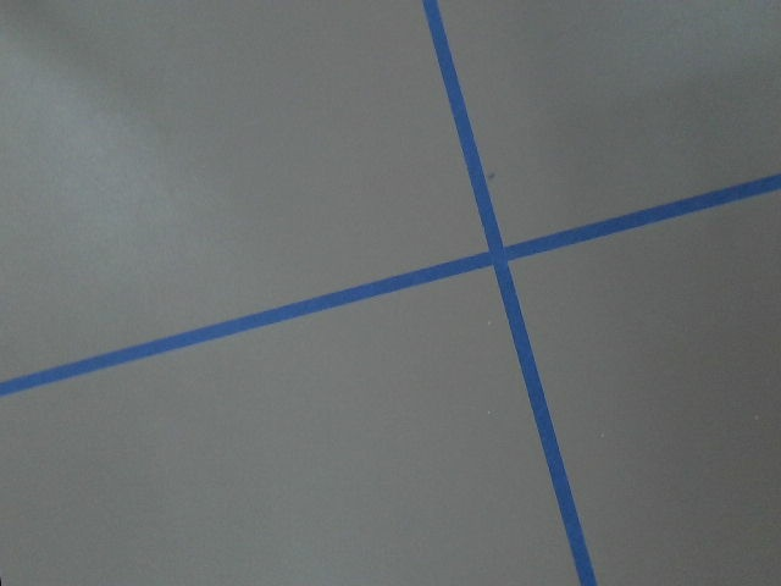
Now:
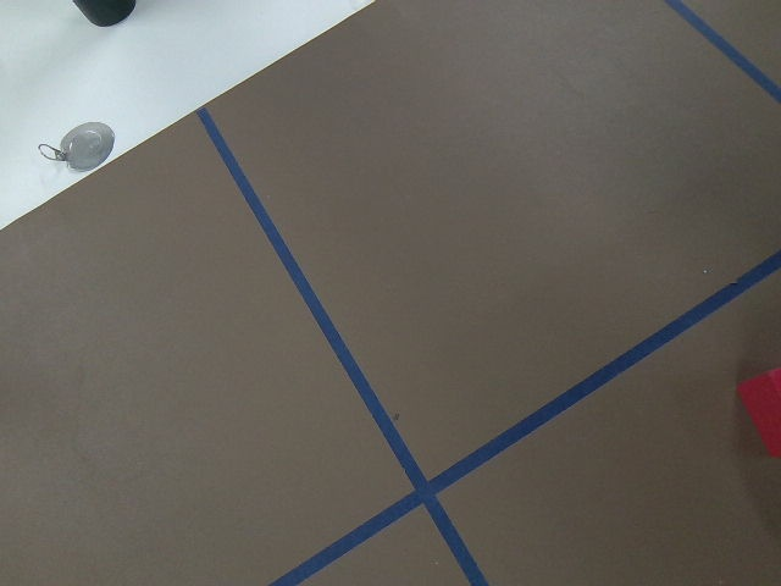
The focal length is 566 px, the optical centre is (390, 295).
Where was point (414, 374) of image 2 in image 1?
[523, 138]
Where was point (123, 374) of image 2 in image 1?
[216, 51]
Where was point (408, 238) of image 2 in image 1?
out of view
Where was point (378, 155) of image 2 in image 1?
out of view
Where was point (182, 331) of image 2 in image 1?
[287, 23]
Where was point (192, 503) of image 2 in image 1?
[262, 200]
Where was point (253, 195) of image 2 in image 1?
out of view
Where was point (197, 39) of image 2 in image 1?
out of view
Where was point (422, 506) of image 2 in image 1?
[492, 267]
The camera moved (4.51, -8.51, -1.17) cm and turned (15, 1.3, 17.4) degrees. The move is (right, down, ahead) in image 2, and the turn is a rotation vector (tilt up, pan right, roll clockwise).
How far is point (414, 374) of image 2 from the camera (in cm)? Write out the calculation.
In image 1: (523, 138)
Lens distortion: small
Without the rotation = (523, 138) rotated by (-15, -1.3, -17.4) degrees = (475, 259)
Parallax in y = 259 − 374 = -115 px
Pixels from centre = 259 − 295 = -36 px
Depth = (focal length × move down − pixels from centre × move ahead) / parallax = (566 × (-8.51) − (-36) × (-1.17)) / (-115) = (-4816.66 − 42.12) / (-115) = -4858.78 / (-115) = 42.3 cm
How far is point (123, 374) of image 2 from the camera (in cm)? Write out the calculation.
In image 1: (216, 51)
Lens distortion: small
Without the rotation = (216, 51) rotated by (-15, -1.3, -17.4) degrees = (173, 269)
Parallax in y = 269 − 374 = -105 px
Pixels from centre = 269 − 295 = -26 px
Depth = (focal length × move down − pixels from centre × move ahead) / parallax = (566 × (-8.51) − (-26) × (-1.17)) / (-105) = (-4816.66 − 30.42) / (-105) = -4847.08 / (-105) = 46.2 cm
